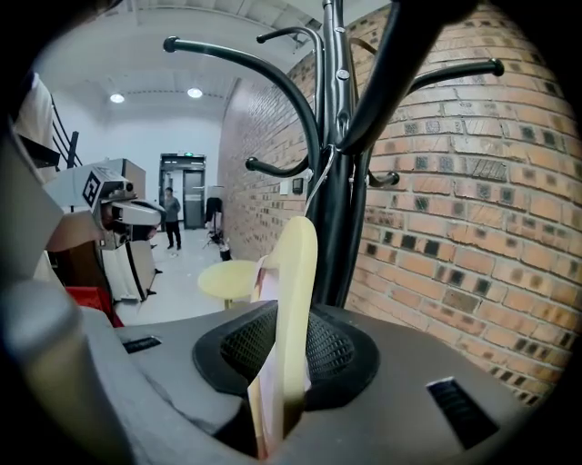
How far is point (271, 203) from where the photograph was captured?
3.902ft

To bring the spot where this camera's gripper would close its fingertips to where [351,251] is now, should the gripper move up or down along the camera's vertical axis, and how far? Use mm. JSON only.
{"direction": "up", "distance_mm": 36}

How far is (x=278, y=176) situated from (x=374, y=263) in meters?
0.514

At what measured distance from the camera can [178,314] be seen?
136.8 cm

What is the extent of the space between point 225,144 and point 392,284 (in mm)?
4847

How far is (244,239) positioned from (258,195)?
2.967ft

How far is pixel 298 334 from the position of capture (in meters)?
0.083

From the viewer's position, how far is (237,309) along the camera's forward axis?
3.46 inches

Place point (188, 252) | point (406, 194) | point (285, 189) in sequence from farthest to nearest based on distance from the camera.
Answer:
point (188, 252) → point (285, 189) → point (406, 194)

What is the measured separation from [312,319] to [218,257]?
12.319ft

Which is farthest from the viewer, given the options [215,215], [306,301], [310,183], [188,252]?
[215,215]

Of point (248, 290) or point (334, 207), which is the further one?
point (248, 290)

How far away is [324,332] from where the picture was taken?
0.248 feet

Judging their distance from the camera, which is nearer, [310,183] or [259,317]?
[259,317]

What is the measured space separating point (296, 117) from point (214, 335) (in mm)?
1151

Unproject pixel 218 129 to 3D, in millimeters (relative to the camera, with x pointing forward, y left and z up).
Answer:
(5209, 3376, 5003)

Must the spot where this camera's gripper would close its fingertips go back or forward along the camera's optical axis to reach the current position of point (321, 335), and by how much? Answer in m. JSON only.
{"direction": "back", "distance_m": 0.029}

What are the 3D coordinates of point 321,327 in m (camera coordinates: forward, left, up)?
(0.079, -0.021, -0.062)

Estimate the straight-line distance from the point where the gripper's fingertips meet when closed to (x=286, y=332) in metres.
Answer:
0.029

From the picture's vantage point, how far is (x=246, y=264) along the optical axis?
1.411 meters

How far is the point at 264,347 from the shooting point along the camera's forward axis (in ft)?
0.273

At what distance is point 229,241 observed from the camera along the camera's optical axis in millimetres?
3372

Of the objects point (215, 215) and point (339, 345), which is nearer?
point (339, 345)

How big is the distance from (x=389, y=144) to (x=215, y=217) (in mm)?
4460

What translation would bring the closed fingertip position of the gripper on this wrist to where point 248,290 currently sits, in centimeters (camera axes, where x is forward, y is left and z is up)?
(89.8, 30.9, -39.1)

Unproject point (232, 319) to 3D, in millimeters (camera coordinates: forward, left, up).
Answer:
(74, 35, -53)

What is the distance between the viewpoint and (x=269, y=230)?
49.71 inches
